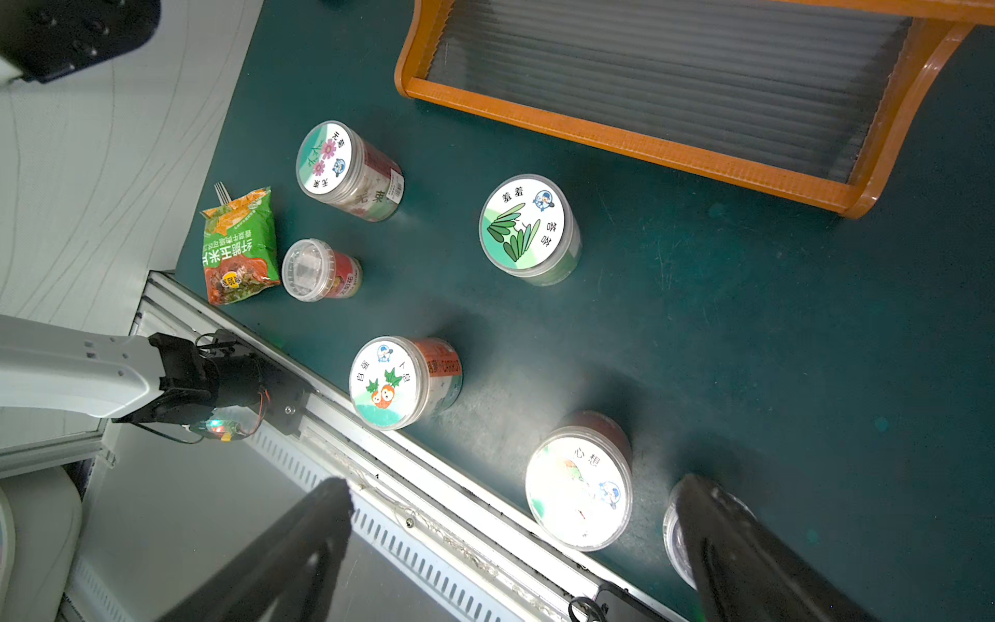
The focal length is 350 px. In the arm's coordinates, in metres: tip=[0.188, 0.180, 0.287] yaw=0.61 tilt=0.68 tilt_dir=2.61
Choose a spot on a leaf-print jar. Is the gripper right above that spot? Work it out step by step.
Leaf-print jar: pixel (530, 234)
Where the gripper would land: (598, 396)
Error right in the picture ≈ -0.046 m
Error up in the picture ≈ 0.135 m
Picture right, in the arm's axes = (cos(yaw), sin(yaw)) = (cos(0.61), sin(0.61)) = (0.820, 0.573)
Picture up, in the arm's axes = (-sin(yaw), cos(yaw)) = (-0.573, 0.820)
Move = error right × picture right + error up × picture up = -0.046 × (0.820, 0.573) + 0.135 × (-0.573, 0.820) = (-0.115, 0.084) m
Goal = tip + move = (0.188, 0.180) + (-0.115, 0.084) = (0.073, 0.264) m
Length of the move = √((-0.115)² + 0.084²) = 0.142 m
Lined up (within 0.02 m)? 0.142 ≥ 0.02, so no
